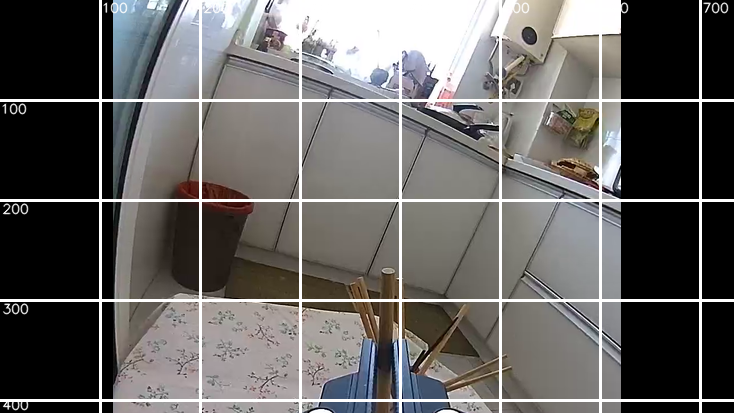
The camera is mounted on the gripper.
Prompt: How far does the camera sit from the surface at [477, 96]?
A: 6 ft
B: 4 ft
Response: A

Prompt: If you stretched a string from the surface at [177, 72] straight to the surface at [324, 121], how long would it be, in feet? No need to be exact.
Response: 2 ft

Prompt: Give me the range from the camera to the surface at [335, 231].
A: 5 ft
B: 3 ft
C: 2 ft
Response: A

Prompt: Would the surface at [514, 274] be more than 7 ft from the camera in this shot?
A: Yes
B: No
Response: B

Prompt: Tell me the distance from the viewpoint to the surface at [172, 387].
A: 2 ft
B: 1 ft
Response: B

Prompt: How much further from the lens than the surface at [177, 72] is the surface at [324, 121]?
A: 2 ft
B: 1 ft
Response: A

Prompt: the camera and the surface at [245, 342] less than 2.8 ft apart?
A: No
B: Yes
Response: B

